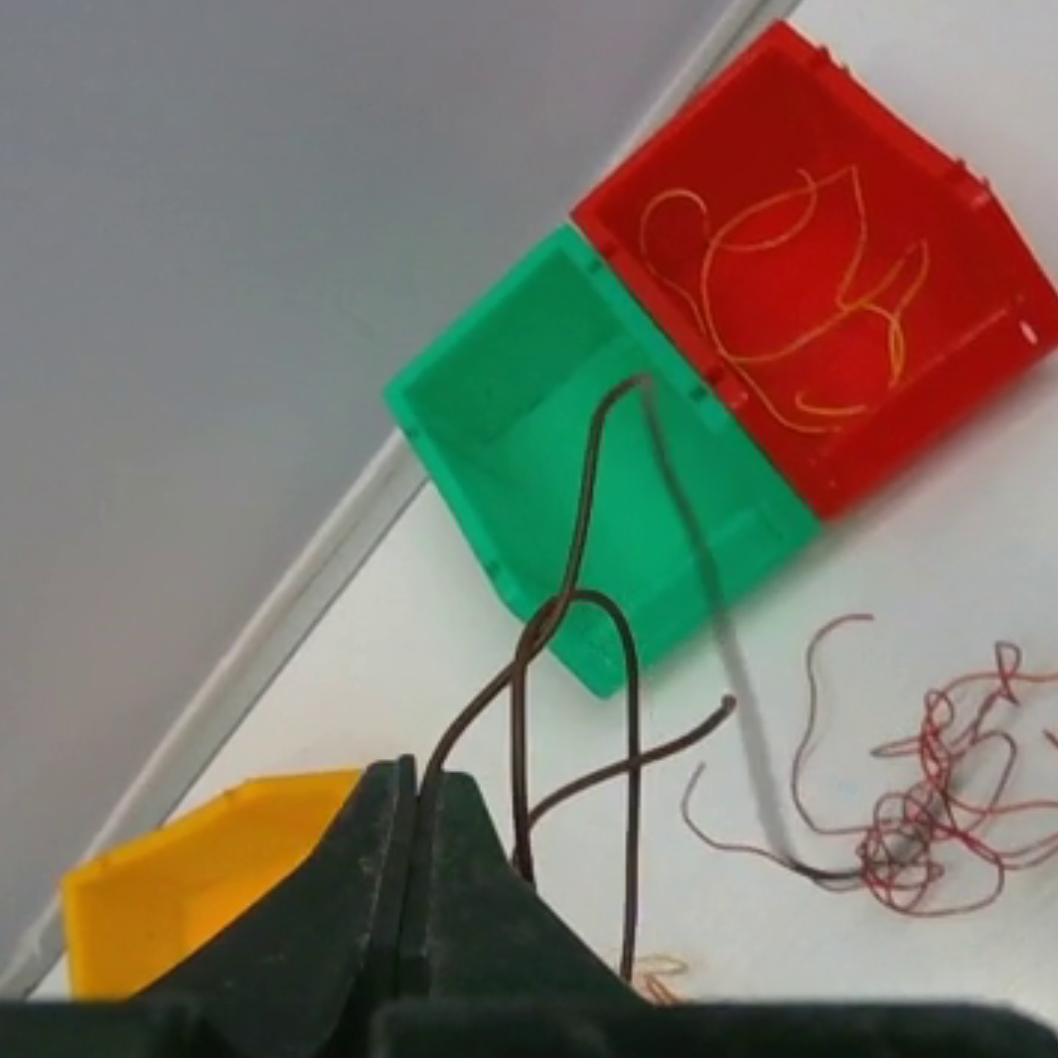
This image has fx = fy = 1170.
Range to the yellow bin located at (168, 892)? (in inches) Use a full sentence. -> Measured from the camera, the yellow bin located at (168, 892) is 24.8 in away.
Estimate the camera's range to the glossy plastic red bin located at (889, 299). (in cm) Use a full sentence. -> In this image, the depth of the glossy plastic red bin located at (889, 299) is roughly 50.9 cm.
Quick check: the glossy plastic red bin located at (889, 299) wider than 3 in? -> Yes
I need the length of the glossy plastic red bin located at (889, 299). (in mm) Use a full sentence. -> The longest visible dimension of the glossy plastic red bin located at (889, 299) is 182 mm.
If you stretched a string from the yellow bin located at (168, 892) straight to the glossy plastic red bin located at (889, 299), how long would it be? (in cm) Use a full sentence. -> Going straight from the yellow bin located at (168, 892) to the glossy plastic red bin located at (889, 299) covers 46.5 cm.
